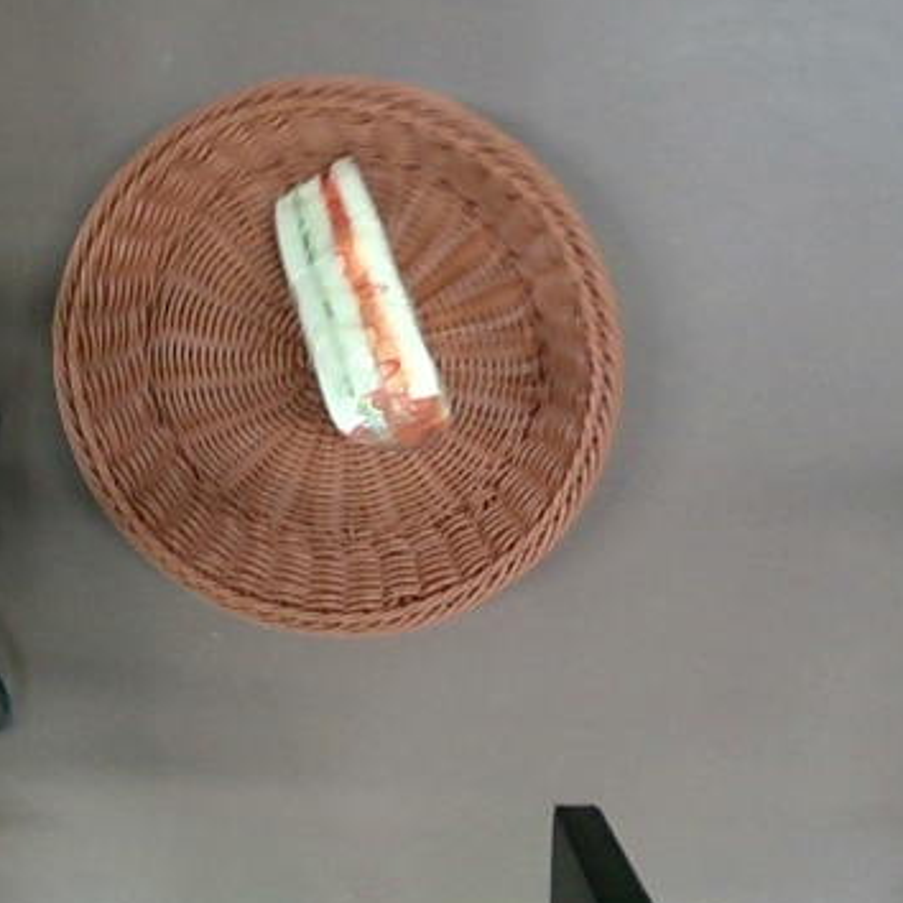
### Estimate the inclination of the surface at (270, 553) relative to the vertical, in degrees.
52°

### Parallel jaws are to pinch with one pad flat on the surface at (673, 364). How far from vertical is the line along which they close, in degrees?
0°

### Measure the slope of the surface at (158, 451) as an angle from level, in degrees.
54°

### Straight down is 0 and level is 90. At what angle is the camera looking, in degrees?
17°

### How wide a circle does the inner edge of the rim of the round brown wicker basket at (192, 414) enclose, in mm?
272 mm

